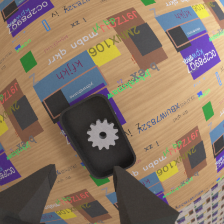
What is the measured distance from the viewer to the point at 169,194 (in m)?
0.288

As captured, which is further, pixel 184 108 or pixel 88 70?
pixel 184 108

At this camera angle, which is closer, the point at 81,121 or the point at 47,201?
the point at 81,121

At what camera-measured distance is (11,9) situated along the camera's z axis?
0.200 m

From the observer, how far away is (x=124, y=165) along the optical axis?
0.825ft

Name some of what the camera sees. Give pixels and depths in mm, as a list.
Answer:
- tray (79, 136): 249 mm
- gear (101, 139): 237 mm

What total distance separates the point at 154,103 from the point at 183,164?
0.551ft

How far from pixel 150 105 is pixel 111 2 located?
0.227 metres

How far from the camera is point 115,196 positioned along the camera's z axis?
278mm

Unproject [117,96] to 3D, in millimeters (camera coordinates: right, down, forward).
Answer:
(9, -28, 246)

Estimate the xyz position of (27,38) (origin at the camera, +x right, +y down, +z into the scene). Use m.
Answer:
(-0.174, -0.158, 0.217)

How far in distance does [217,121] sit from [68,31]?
0.391 meters

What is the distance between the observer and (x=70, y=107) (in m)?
0.222

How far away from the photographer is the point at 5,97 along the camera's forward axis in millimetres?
231

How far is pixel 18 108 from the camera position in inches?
9.33

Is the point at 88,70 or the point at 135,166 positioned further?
the point at 135,166

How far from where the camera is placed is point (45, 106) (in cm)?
24.0

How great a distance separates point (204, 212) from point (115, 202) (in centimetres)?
250.0
